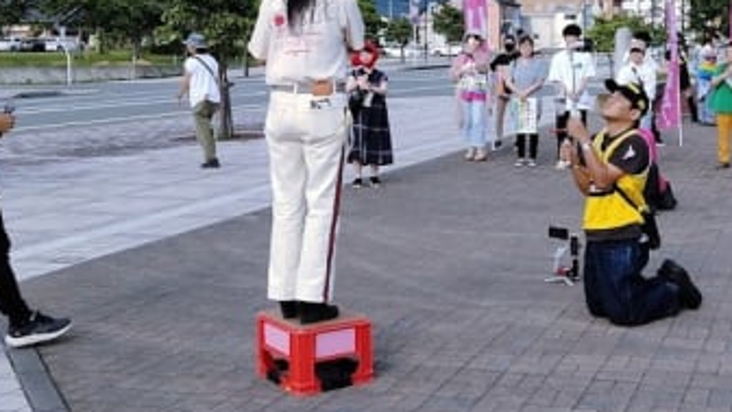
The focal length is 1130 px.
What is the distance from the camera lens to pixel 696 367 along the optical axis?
569 centimetres

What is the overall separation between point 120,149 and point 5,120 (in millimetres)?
12790

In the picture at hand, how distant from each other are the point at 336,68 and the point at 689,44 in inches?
1298

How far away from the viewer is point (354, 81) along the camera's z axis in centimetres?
1323

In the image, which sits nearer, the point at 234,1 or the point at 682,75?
the point at 234,1

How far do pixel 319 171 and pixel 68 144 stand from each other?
1523 centimetres

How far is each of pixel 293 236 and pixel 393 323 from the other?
4.93ft

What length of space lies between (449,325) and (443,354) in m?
0.62

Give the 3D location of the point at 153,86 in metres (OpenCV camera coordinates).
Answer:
(-8.26, -4.70, 45.05)

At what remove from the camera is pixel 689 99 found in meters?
24.6

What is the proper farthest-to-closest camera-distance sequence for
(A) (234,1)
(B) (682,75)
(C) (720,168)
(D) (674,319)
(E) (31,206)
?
(B) (682,75), (A) (234,1), (C) (720,168), (E) (31,206), (D) (674,319)

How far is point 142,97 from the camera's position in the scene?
36326 mm

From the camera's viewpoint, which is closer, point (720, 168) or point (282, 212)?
point (282, 212)

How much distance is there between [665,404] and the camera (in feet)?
16.8

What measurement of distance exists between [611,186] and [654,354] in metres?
1.09

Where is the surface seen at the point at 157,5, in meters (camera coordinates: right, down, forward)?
(-10.90, -10.57, 60.47)

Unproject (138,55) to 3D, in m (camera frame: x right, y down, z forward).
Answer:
(-13.12, -8.73, 66.75)

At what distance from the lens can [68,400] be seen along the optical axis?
559 centimetres

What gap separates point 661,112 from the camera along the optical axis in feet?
62.9

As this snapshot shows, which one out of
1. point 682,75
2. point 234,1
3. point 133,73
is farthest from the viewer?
point 133,73

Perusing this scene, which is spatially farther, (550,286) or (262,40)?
(550,286)

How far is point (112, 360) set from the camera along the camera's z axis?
6.21 m

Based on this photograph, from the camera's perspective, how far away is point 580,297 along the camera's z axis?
7340 mm
